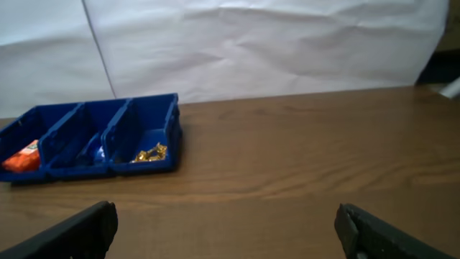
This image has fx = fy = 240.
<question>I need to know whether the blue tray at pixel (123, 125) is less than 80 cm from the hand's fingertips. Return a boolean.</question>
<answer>true</answer>
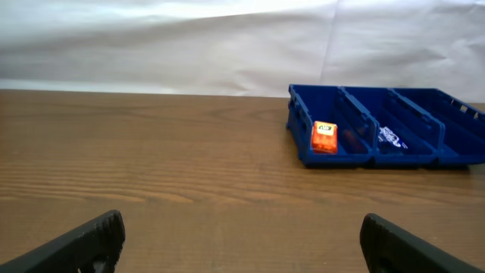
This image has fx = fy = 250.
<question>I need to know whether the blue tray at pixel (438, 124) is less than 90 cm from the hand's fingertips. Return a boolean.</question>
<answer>true</answer>
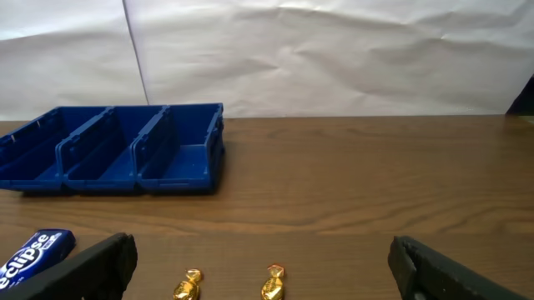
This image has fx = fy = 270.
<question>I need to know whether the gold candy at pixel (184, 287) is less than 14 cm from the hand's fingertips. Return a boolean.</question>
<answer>false</answer>
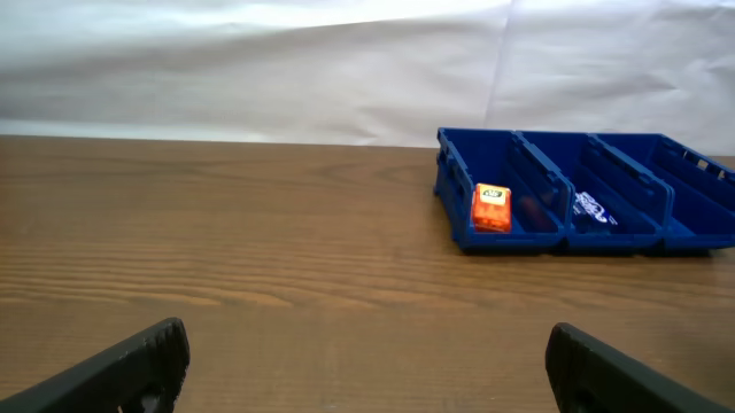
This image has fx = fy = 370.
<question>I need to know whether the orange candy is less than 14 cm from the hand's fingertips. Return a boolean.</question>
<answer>false</answer>
